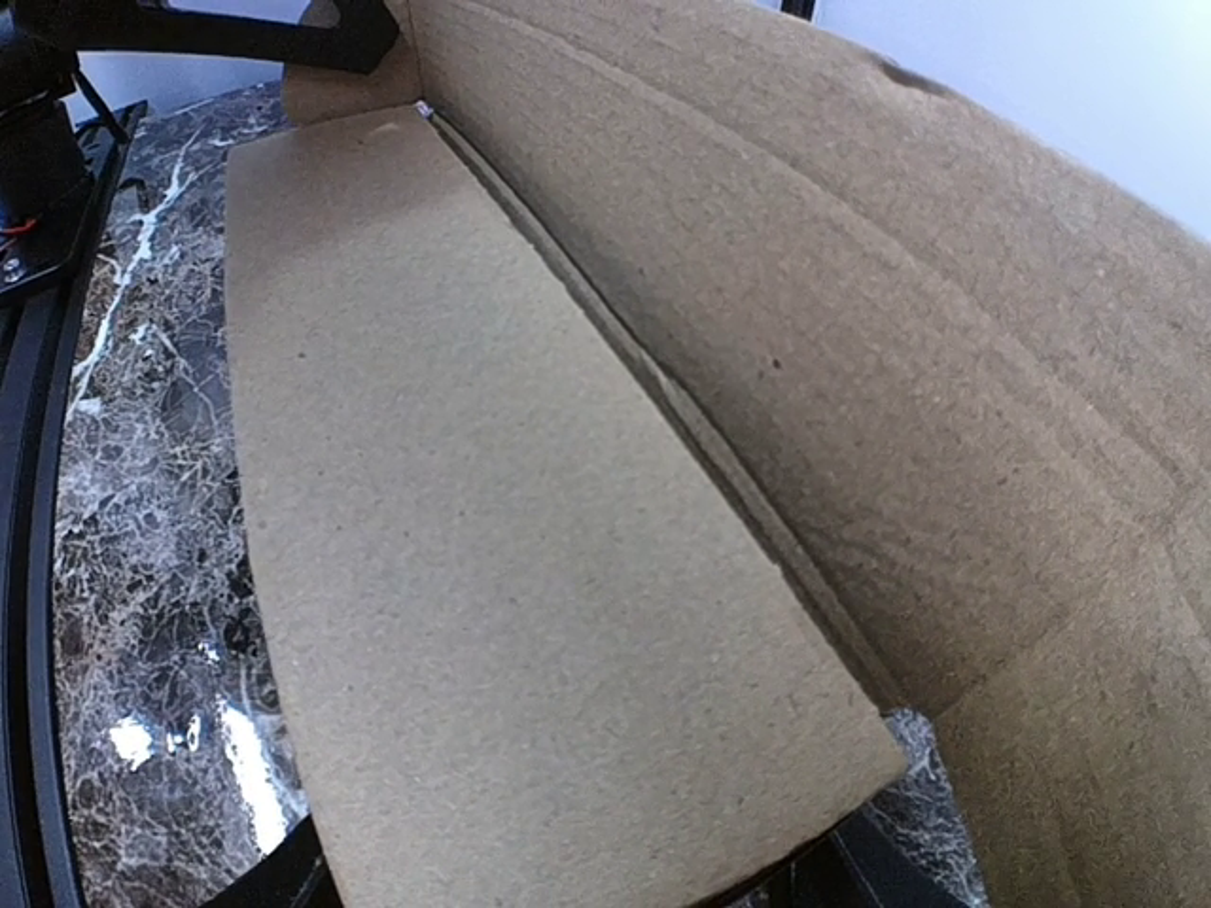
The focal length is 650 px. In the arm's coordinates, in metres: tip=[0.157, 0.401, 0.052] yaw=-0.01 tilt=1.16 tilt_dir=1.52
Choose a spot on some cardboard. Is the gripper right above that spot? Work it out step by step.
Cardboard: at (561, 691)
Going straight down, the gripper lands at: (590, 784)
Gap right in the image ≈ -0.006 m
Gap up in the image ≈ 0.000 m
Image right, in the arm's axes = (cos(yaw), sin(yaw)) = (cos(-0.01), sin(-0.01)) = (1.000, -0.010)
Image up, in the arm's axes = (-sin(yaw), cos(yaw)) = (0.010, 1.000)
Move = gap right · image right + gap up · image up = -0.006 · (1.000, -0.010) + 0.000 · (0.010, 1.000) = (-0.006, 0.000) m
New position = tip + move = (0.157, 0.401) + (-0.006, 0.000) = (0.151, 0.401) m
Distance to move = √((-0.006)² + 0.000²) = 0.006 m
Lined up (within 0.02 m)? 0.006 < 0.02, so yes
